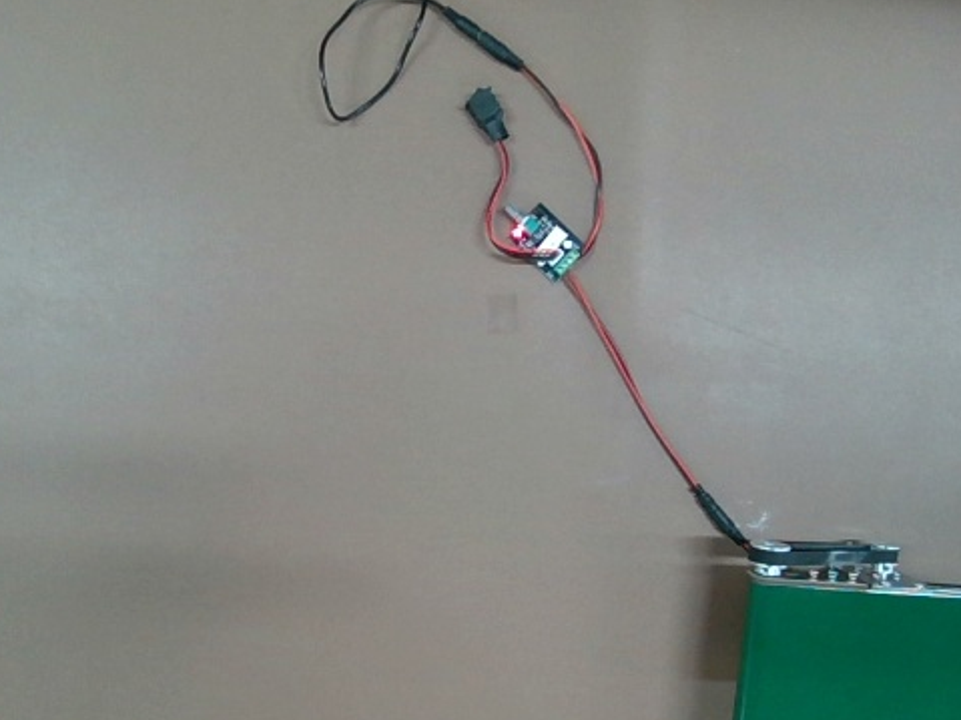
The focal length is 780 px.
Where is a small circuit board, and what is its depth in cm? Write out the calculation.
Location: (536, 229)
Opposite edges: (517, 213), (570, 266)
Apparent span = √((570 − 517)² + (266 − 213)²) = 75 px
Actual span ≈ 5.5 cm
Distance = focal length × actual span / apparent span = 780 × 5.5 / 75 = 57.2 cm
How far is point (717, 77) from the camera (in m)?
0.572
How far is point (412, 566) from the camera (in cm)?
61.1
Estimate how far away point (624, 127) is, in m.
0.575
